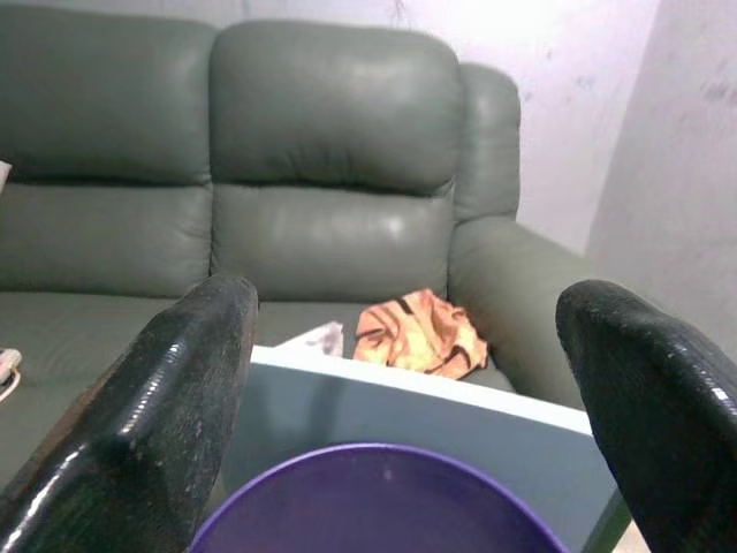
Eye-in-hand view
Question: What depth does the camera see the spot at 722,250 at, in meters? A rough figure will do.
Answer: 0.94

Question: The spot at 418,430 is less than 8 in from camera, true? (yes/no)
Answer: no

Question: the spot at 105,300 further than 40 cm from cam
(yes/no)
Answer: yes

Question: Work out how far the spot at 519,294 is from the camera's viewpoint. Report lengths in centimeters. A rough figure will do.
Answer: 83

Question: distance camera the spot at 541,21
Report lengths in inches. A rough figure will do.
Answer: 46

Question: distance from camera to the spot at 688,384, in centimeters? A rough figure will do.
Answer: 6

